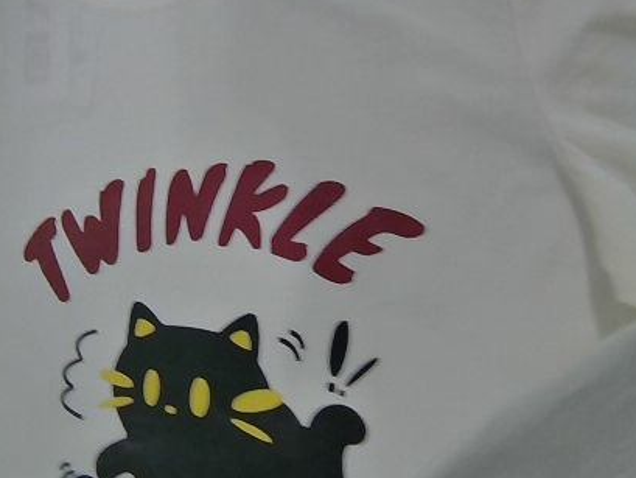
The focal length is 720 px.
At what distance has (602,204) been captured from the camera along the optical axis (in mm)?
316

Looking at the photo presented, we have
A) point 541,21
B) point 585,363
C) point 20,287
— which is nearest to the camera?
point 585,363

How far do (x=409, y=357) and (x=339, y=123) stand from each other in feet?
0.390

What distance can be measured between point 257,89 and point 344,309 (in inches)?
4.83

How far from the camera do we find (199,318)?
0.384 metres

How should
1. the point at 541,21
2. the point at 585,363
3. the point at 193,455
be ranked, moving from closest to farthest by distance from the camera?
the point at 585,363 < the point at 541,21 < the point at 193,455

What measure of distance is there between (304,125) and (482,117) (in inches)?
3.48

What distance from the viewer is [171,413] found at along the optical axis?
1.277 feet

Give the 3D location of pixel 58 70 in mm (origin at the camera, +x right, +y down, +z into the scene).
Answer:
(-154, -100, 419)

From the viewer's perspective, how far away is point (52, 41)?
422mm

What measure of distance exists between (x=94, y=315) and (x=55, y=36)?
0.549ft

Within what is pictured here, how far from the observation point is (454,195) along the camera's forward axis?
13.31 inches

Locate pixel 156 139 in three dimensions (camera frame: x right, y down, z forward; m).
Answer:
(-0.090, -0.055, 0.395)

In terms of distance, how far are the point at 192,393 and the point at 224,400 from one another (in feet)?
0.065

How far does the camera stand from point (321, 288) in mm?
360

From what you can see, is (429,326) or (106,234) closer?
(429,326)

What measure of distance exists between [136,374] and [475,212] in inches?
8.05

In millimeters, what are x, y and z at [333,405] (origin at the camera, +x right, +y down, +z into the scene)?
(8, 82, 357)

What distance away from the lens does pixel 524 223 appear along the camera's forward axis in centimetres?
32.7

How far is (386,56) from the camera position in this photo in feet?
1.150

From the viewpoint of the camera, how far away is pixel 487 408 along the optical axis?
0.332 meters

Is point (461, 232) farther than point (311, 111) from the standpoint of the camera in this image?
No

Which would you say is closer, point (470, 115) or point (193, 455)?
point (470, 115)
